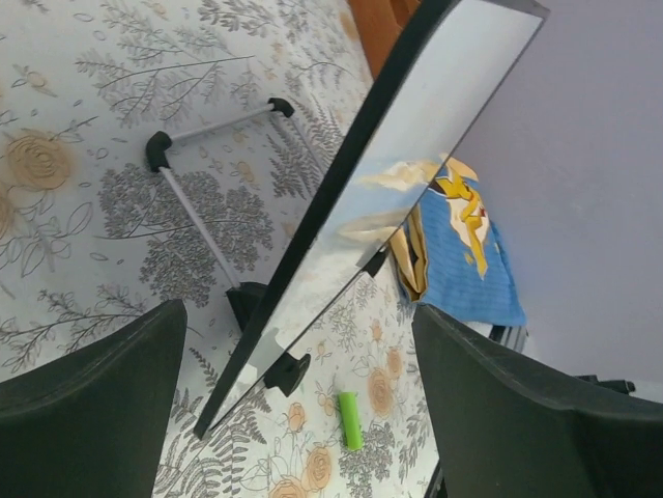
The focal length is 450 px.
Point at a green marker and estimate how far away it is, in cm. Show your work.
Position in the image: (346, 396)
Endpoints: (346, 392), (355, 450)
Apparent size = √((355 - 346)² + (450 - 392)²) = 59 px
Actual size ≈ 4.1 cm
Depth = focal length × actual size / apparent size = 450 × 4.1 / 59 = 31.3 cm
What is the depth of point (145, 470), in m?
0.110
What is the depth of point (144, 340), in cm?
10.8
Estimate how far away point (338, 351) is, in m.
0.354
